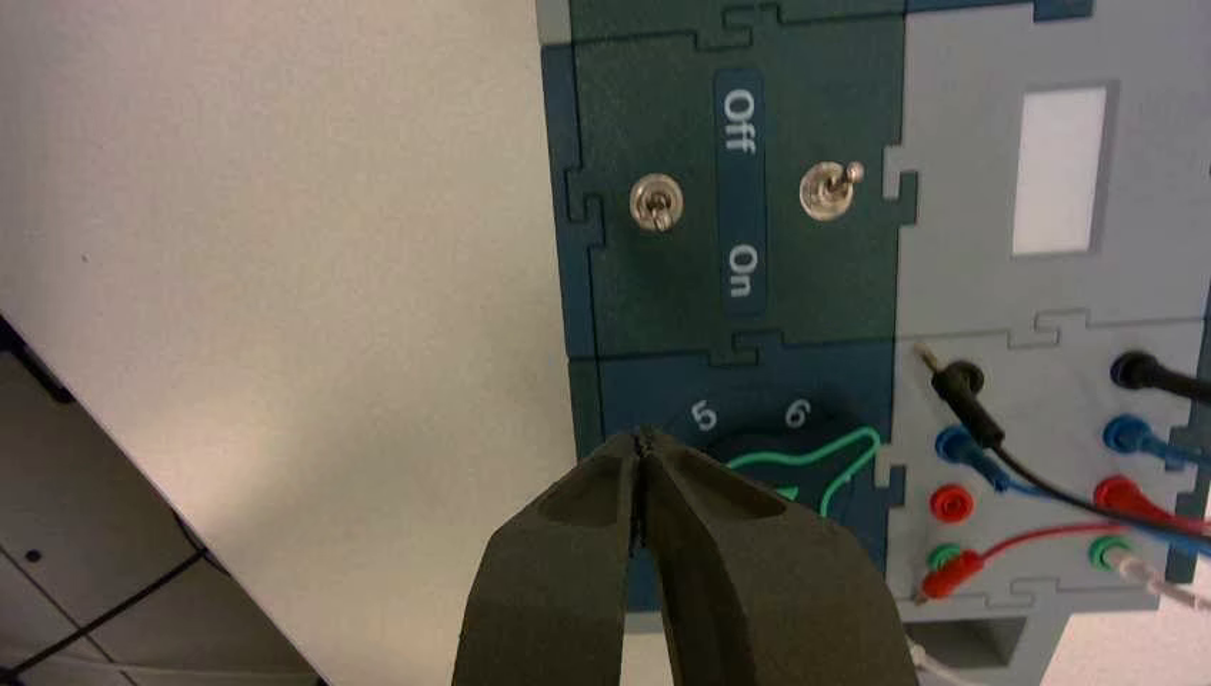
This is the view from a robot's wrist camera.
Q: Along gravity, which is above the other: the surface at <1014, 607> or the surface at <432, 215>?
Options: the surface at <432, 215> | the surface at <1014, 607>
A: the surface at <1014, 607>
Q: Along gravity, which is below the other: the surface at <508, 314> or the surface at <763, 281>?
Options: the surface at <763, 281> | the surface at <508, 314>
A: the surface at <508, 314>
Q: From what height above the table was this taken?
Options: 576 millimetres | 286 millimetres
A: 286 millimetres
